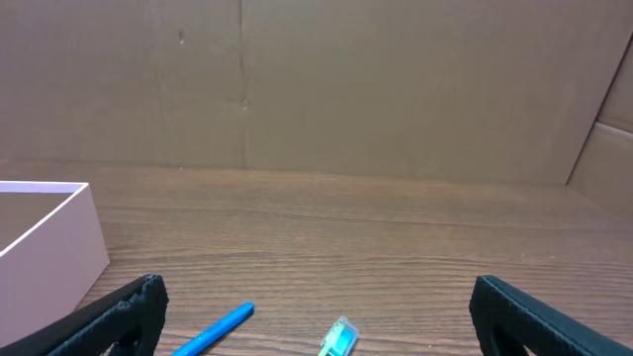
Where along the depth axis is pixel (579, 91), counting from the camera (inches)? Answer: Somewhere near 23.1 in.
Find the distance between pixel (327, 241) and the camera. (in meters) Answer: Roughly 0.438 m from the viewpoint.
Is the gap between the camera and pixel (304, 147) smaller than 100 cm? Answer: yes
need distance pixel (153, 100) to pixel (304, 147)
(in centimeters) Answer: It's about 28.7 cm.
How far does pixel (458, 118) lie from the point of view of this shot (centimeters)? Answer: About 60.5 cm.
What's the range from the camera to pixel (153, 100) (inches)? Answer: It's about 22.8 in away.
